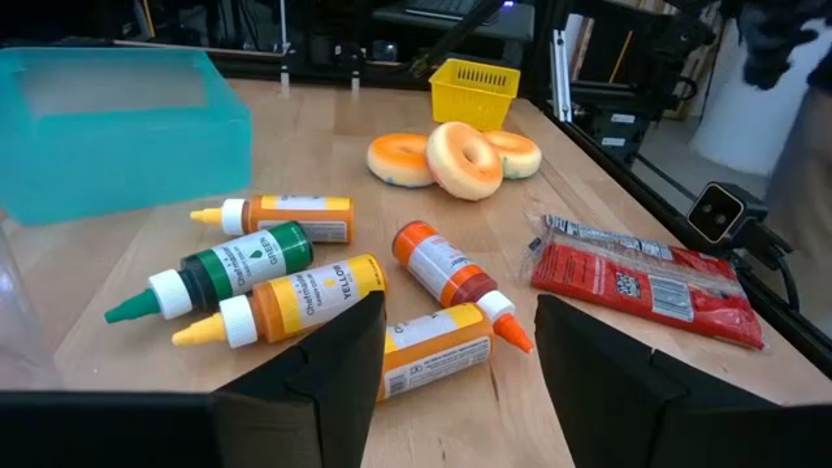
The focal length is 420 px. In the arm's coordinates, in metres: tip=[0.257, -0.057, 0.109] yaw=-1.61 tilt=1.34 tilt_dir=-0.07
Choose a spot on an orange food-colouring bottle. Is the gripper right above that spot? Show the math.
Orange food-colouring bottle: at (325, 213)
Spot straight below the gripper: below the image
Offset right in the image ≈ -0.072 m
Offset up in the image ≈ 0.197 m
Image right, in the arm's axes = (cos(yaw), sin(yaw)) = (cos(-1.61), sin(-1.61)) = (-0.039, -0.999)
Image up, in the arm's axes = (-sin(yaw), cos(yaw)) = (0.999, -0.039)
Move = offset right × image right + offset up × image up = -0.072 × (-0.039, -0.999) + 0.197 × (0.999, -0.039) = (0.200, 0.064) m
Goal = tip + move = (0.257, -0.057) + (0.200, 0.064) = (0.457, 0.007) m
Length of the move = √(0.200² + 0.064²) = 0.210 m
Lined up (within 0.02 m)? 0.210 ≥ 0.02, so no
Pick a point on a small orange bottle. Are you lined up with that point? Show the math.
Small orange bottle: at (295, 300)
Spot straight below the gripper: below the image
Offset right in the image ≈ -0.071 m
Offset up in the image ≈ 0.101 m
Image right, in the arm's axes = (cos(yaw), sin(yaw)) = (cos(-1.61), sin(-1.61)) = (-0.039, -0.999)
Image up, in the arm's axes = (-sin(yaw), cos(yaw)) = (0.999, -0.039)
Move = offset right × image right + offset up × image up = -0.071 × (-0.039, -0.999) + 0.101 × (0.999, -0.039) = (0.104, 0.067) m
Goal = tip + move = (0.257, -0.057) + (0.104, 0.067) = (0.361, 0.010) m
Length of the move = √(0.104² + 0.067²) = 0.124 m
Lined up (within 0.02 m)? 0.124 ≥ 0.02, so no
